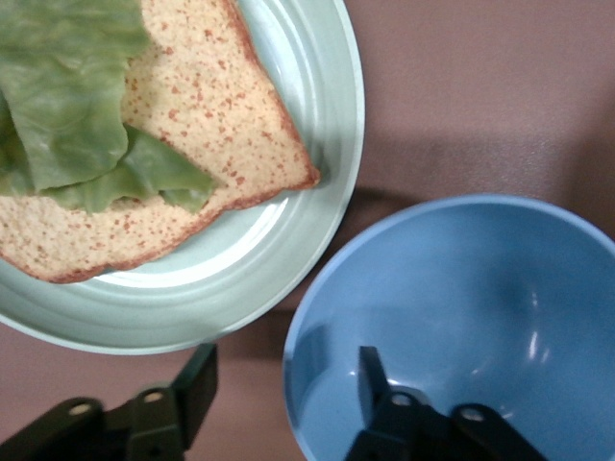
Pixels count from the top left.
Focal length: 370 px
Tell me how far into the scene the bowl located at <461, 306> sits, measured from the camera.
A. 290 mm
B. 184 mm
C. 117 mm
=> B
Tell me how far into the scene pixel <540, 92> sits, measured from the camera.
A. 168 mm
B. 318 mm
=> A
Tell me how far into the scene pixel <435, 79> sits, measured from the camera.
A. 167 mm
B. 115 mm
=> A
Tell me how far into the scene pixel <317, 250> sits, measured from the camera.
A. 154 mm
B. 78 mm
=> A
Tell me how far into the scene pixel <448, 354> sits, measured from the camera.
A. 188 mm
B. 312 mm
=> A
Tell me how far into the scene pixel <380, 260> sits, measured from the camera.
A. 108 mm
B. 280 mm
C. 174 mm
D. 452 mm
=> C
